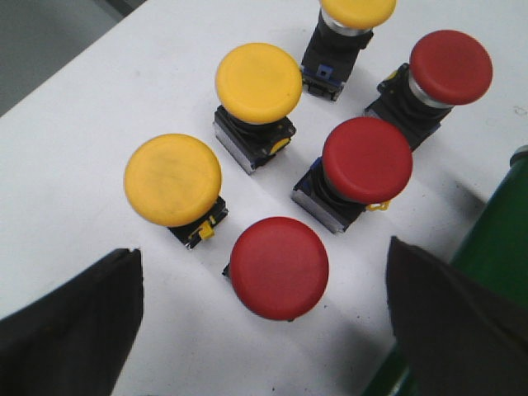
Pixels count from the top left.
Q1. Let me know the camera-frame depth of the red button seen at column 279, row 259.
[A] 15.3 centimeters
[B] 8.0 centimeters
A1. A

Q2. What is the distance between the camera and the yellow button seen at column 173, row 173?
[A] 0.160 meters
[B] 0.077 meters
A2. A

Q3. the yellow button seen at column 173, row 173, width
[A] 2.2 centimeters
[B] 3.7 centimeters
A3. B

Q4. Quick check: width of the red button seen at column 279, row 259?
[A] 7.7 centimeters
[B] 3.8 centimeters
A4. B

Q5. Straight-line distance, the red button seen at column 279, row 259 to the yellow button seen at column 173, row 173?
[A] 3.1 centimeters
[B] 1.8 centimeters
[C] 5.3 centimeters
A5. C

